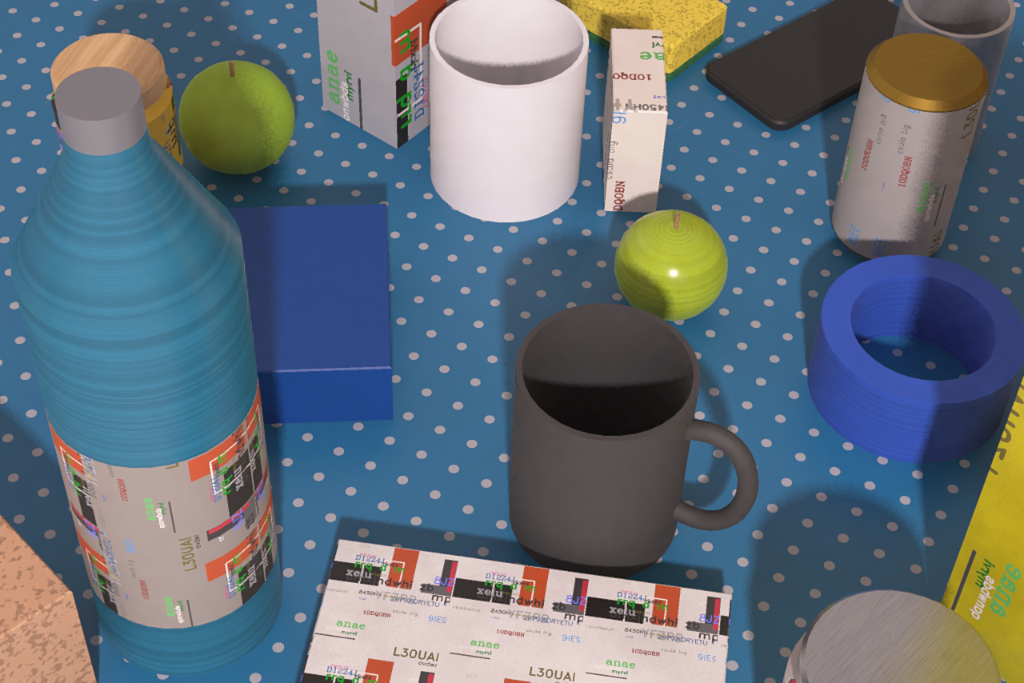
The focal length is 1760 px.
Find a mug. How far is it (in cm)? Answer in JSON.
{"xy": [610, 478], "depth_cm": 80.0}
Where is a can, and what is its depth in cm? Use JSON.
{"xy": [908, 145], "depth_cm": 94.7}
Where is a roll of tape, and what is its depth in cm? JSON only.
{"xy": [930, 316], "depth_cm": 96.2}
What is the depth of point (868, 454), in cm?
92.0
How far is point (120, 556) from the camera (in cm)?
75.2
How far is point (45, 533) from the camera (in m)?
0.870
